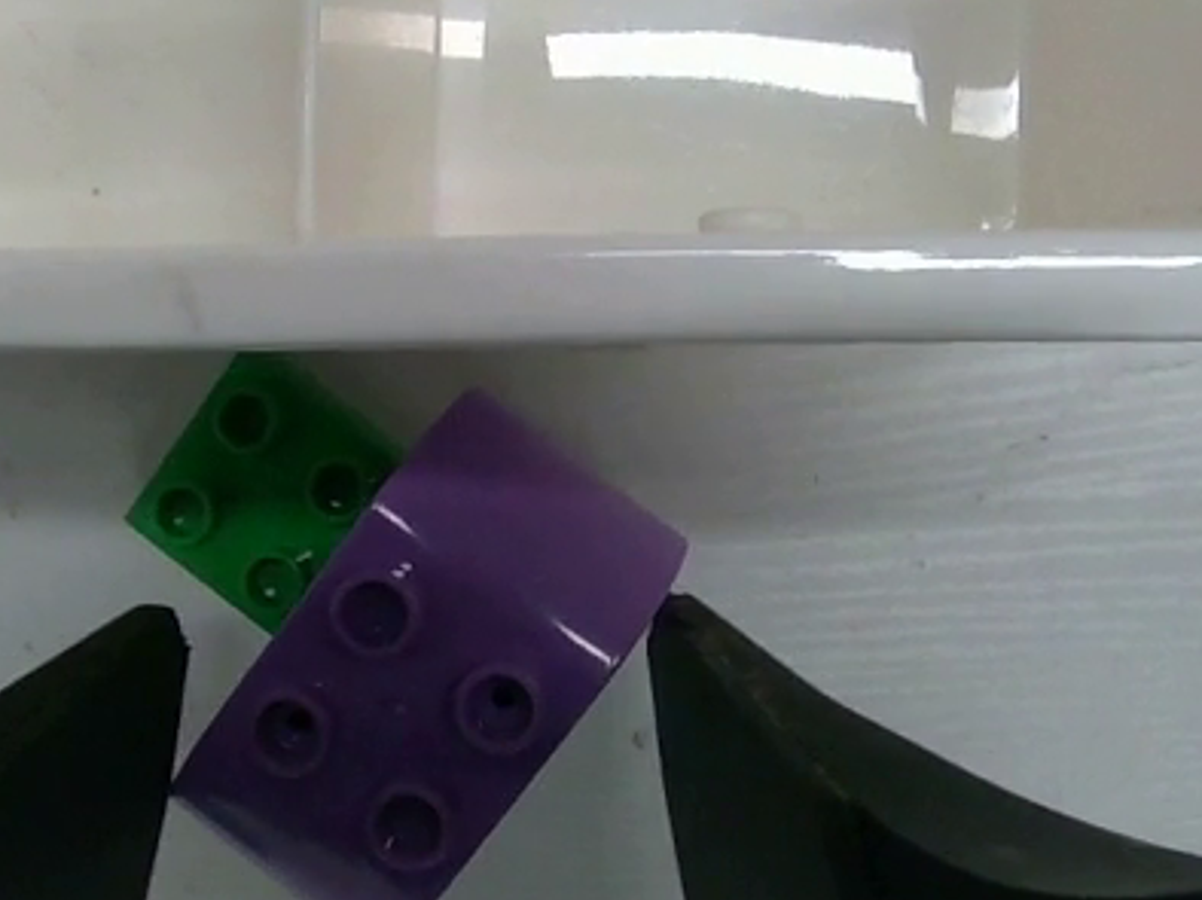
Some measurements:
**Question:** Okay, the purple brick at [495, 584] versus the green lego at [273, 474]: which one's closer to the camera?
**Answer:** Of the green lego at [273, 474] and the purple brick at [495, 584], the one nearer the lens is the purple brick.

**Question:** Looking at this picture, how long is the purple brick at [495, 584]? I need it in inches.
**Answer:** Along its longest axis, the purple brick at [495, 584] measures 2.2 inches.

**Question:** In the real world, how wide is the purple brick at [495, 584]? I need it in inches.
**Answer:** The width across the purple brick at [495, 584] works out to 1.2 inches.

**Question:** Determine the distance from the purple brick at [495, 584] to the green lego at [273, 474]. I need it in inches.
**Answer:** Measured point to point, the purple brick at [495, 584] and the green lego at [273, 474] are 2.0 inches apart.

